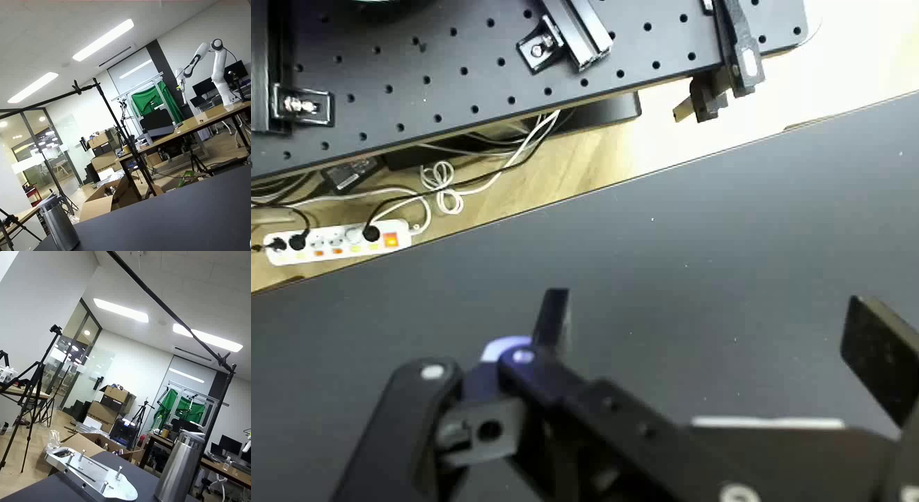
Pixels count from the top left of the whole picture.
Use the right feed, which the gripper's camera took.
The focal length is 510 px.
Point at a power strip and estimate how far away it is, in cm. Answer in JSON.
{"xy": [339, 241], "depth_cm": 123.1}
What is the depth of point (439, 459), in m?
0.094
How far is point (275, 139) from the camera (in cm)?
40.8
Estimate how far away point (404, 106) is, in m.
0.416
